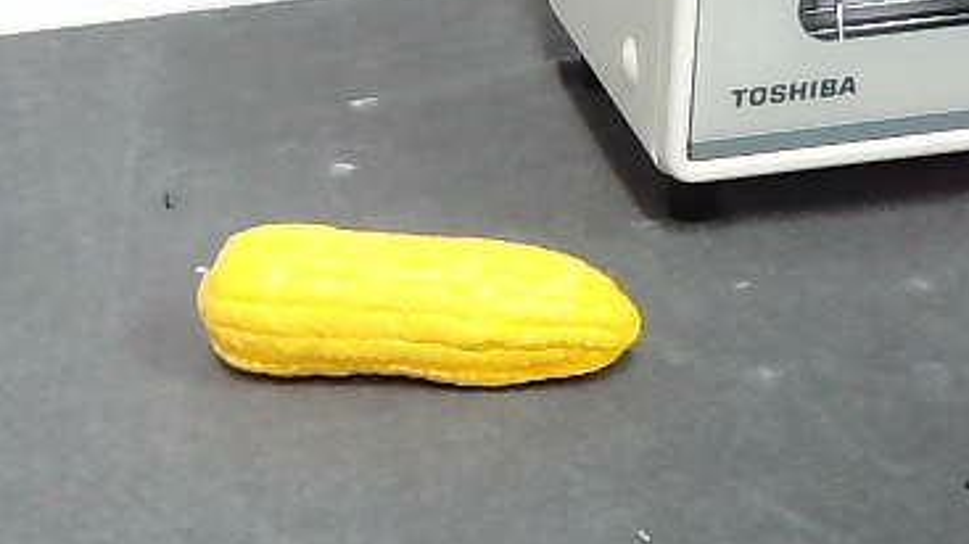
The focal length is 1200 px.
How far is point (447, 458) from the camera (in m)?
0.343
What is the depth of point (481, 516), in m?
0.321
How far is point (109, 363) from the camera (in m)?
0.405
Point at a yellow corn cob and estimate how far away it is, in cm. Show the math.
Pixel: (294, 299)
Endpoints: (199, 296), (639, 316)
Apparent span = √((639 − 199)² + (316 − 296)²) = 440 px
Physical span ≈ 13.5 cm
Distance from the camera = focal length × physical span ÷ apparent span = 1200 × 13.5 ÷ 440 = 36.8 cm
